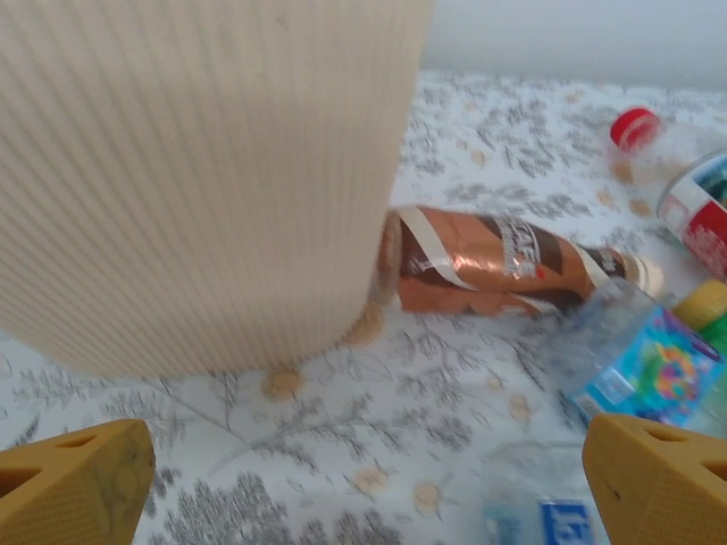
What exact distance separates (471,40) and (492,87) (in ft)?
0.24

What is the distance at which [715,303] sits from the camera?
0.23 metres

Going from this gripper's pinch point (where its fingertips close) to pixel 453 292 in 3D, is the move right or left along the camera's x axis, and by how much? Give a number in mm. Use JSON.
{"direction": "right", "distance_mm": 47}

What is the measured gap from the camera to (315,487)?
0.21 meters

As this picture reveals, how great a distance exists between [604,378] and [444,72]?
13.19 inches

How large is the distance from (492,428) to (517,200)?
174 mm

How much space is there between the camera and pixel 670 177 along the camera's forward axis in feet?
1.16

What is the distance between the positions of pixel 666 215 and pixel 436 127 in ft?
0.60

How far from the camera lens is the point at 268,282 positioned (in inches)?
6.90

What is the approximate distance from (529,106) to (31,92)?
1.301 feet

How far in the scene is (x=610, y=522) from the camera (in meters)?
0.09

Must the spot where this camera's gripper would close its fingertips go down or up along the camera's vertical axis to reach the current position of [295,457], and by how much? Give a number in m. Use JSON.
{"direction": "down", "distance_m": 0.057}

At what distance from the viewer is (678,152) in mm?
371

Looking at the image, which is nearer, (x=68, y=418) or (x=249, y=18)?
(x=249, y=18)

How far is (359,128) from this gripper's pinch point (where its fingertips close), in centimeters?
8.0

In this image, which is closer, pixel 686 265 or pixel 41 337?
pixel 41 337

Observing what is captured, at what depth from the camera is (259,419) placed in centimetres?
23.1

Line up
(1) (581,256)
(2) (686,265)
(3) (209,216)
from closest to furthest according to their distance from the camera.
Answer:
(3) (209,216) → (1) (581,256) → (2) (686,265)

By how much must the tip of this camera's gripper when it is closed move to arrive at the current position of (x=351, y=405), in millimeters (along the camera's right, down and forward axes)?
(-6, 36, 144)

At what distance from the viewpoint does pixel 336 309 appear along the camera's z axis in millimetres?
218

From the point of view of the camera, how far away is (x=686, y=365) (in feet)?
0.66

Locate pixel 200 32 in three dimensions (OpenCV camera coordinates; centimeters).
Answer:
(-3.2, -4.9, 9.1)

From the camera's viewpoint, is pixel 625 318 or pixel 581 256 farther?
pixel 581 256

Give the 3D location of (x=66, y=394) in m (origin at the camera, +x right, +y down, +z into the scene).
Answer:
(-0.155, 0.065, 0.235)

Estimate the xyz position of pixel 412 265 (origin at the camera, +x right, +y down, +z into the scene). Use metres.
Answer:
(0.027, -0.004, 0.224)

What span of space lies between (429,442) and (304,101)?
18.2cm

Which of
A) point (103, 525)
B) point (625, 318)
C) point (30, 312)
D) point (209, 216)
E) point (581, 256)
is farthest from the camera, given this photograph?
point (581, 256)
